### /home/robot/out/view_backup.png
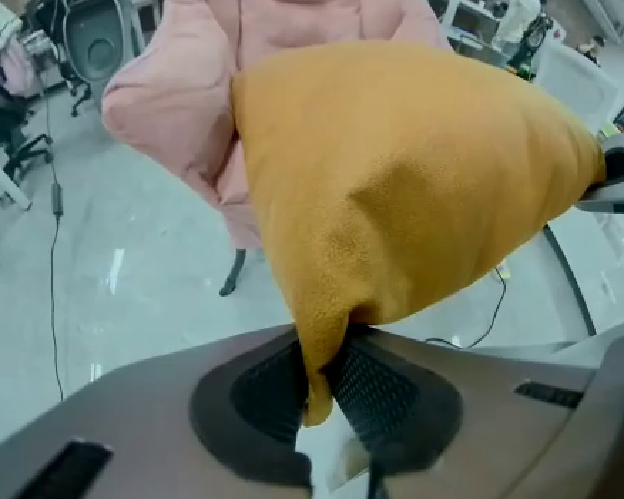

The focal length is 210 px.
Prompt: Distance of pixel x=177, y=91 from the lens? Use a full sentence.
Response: Looking through the camera, pixel x=177, y=91 is about 0.170 meters away.

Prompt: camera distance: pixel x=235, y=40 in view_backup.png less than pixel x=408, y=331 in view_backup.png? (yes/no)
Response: yes

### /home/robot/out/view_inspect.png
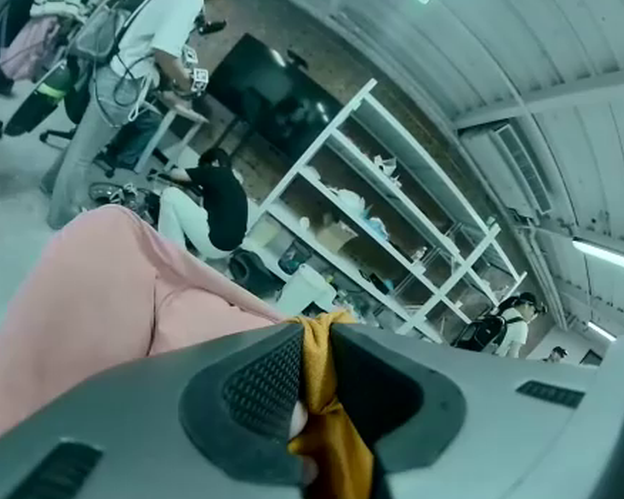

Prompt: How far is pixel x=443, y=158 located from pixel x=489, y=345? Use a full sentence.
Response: The vector from pixel x=443, y=158 to pixel x=489, y=345 has a length of 2.096 meters.

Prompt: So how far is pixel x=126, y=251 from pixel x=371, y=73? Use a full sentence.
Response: Measured point to point, pixel x=126, y=251 and pixel x=371, y=73 are 2.753 meters apart.

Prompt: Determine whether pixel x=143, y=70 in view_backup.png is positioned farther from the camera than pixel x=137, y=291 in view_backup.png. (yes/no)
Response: no

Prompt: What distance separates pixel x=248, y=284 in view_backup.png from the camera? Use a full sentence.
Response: The camera sees pixel x=248, y=284 in view_backup.png at a depth of 0.675 meters.

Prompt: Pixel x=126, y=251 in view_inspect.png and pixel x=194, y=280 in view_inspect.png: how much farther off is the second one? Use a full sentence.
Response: Relative to the camera, pixel x=194, y=280 in view_inspect.png is deeper than pixel x=126, y=251 in view_inspect.png by 0.051 meters.

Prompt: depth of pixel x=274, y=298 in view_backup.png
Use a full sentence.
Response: The photo places pixel x=274, y=298 in view_backup.png at a depth of 0.666 meters.

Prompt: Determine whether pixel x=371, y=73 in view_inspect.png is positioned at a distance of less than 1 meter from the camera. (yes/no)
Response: no

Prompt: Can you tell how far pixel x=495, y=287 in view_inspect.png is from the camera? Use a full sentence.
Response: The camera is separated from pixel x=495, y=287 in view_inspect.png by 2.794 meters.

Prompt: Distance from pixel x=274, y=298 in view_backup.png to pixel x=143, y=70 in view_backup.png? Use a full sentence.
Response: Pixel x=143, y=70 in view_backup.png and pixel x=274, y=298 in view_backup.png are 0.622 meters apart.

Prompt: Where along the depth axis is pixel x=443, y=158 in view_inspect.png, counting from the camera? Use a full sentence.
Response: Pixel x=443, y=158 in view_inspect.png appears at a camera distance of 2.241 meters.

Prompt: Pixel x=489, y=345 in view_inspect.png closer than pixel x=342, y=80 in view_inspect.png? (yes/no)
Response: yes

